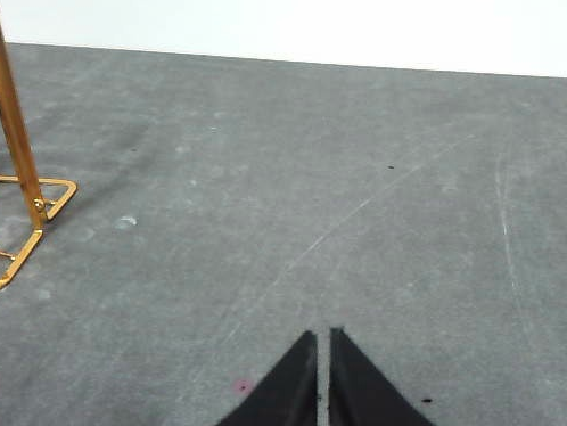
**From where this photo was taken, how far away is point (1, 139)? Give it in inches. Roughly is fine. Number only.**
18

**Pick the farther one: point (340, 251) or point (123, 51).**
point (123, 51)

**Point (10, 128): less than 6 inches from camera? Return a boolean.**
false

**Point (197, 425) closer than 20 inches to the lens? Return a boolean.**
true

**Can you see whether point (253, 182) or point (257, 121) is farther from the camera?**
point (257, 121)

